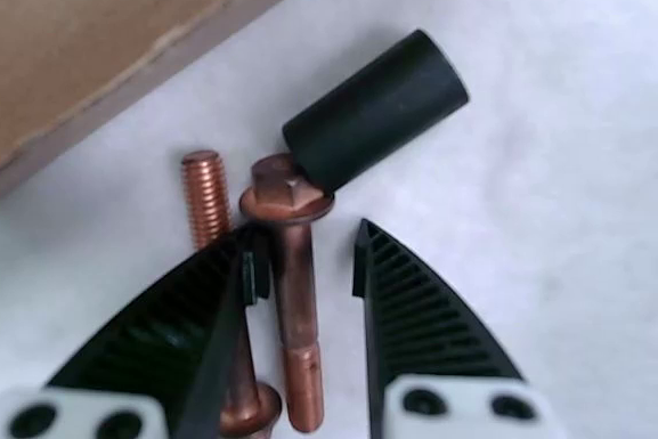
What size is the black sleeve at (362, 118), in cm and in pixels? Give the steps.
True span ≈ 3.7 cm
Opposite edges: (294, 164), (449, 61)
Span in pixels = √((449 − 294)² + (164 − 61)²) = 186 px
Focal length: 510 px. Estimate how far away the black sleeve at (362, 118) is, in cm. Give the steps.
Depth = focal length × true span ÷ span in pixels = 510 × 3.7 ÷ 186 = 10.1 cm
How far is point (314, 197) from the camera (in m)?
0.12
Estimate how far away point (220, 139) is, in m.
0.12
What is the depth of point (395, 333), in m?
0.09
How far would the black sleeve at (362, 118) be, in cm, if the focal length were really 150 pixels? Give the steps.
Depth = focal length × true span ÷ span in pixels = 150 × 3.7 ÷ 186 = 3.0 cm
